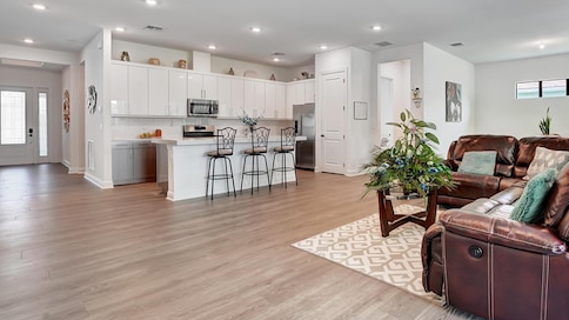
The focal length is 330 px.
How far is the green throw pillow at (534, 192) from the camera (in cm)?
182.9
